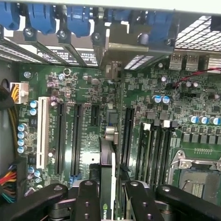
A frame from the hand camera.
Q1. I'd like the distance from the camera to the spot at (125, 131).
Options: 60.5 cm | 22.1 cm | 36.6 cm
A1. 22.1 cm

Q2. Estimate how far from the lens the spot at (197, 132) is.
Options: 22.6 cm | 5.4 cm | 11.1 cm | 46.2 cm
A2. 22.6 cm

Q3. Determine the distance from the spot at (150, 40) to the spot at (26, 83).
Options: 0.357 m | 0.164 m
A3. 0.164 m

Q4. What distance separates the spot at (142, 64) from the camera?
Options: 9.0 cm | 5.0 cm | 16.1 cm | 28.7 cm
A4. 16.1 cm

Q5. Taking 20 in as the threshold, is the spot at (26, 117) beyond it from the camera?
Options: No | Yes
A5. No

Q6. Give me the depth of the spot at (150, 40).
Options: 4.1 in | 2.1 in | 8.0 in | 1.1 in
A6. 4.1 in

